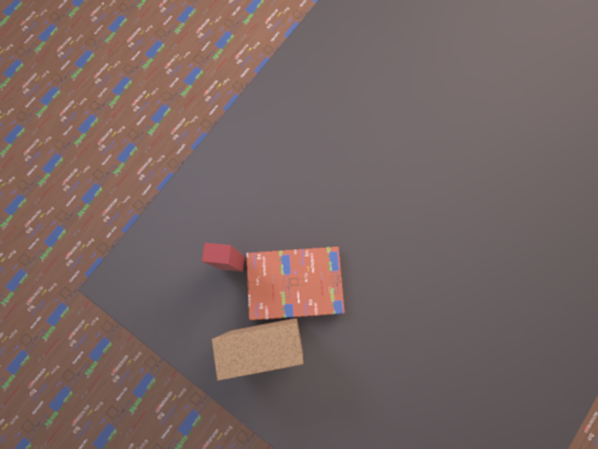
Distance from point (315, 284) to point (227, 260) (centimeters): 19
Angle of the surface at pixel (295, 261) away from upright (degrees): 90
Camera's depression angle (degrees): 79
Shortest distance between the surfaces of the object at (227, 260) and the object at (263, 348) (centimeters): 10
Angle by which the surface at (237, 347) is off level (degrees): 0
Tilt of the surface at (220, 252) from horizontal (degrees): 0
